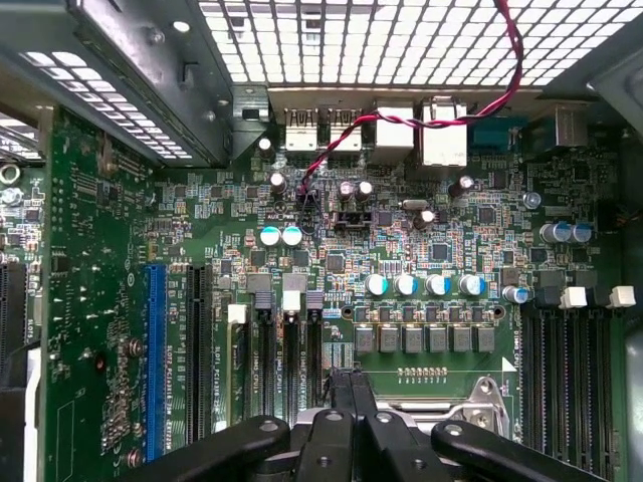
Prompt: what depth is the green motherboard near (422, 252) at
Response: 174 millimetres

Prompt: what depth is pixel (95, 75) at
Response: 89 millimetres

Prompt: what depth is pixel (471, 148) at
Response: 173 millimetres

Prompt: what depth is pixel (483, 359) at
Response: 173 millimetres

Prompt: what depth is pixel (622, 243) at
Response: 177 millimetres

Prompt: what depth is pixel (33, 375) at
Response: 105 millimetres

